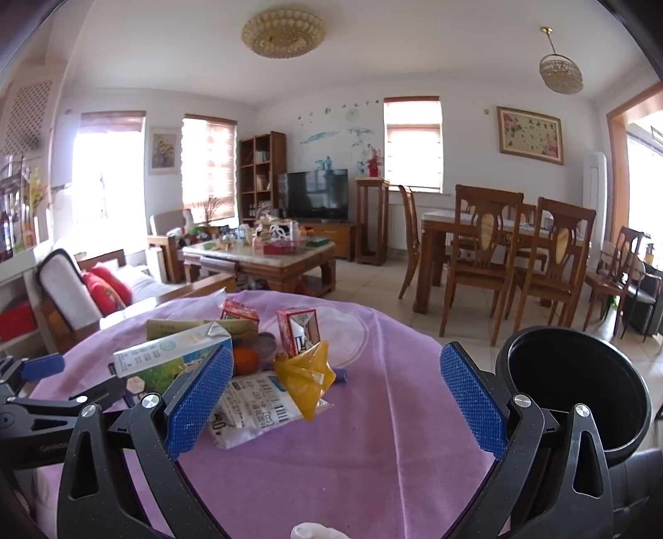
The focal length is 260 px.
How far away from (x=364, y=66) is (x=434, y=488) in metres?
4.060

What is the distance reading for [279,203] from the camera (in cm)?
410.8

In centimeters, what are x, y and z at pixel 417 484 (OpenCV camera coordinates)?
(6.2, 15.1, 13.5)

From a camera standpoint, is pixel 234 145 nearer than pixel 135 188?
No

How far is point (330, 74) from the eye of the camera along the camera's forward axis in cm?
298.3

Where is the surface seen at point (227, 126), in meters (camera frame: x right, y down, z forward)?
(-1.880, -2.724, 3.785)

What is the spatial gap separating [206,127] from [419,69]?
3.476 meters

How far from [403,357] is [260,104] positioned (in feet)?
17.109

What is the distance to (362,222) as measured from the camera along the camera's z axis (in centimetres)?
346.1

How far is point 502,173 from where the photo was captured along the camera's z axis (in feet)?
8.780

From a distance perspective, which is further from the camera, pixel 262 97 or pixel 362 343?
pixel 262 97

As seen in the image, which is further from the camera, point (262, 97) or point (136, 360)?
point (262, 97)

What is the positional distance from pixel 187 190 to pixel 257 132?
6.223ft

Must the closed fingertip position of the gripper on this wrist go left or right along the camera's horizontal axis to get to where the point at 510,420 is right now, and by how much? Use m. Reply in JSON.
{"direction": "right", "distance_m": 0.054}

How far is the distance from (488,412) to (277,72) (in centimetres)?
424.0

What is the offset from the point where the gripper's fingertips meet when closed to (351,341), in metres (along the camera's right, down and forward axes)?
(0.024, 0.046, 0.200)

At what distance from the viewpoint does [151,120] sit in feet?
8.298

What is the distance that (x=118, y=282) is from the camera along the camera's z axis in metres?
1.275

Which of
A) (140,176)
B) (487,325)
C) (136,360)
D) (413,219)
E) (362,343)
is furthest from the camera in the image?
(140,176)

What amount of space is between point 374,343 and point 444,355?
22.9 centimetres

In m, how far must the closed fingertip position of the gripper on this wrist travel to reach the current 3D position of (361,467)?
0.114

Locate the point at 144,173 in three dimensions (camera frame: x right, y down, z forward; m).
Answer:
(-2.648, -1.479, 2.695)

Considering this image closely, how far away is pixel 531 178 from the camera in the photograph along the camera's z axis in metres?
2.475

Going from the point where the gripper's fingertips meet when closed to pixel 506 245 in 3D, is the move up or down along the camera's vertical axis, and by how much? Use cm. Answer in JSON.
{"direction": "up", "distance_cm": 25.4}

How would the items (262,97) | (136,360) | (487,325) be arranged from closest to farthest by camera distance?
1. (136,360)
2. (487,325)
3. (262,97)

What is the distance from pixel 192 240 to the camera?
9.444 ft

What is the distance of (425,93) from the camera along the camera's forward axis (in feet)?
9.227
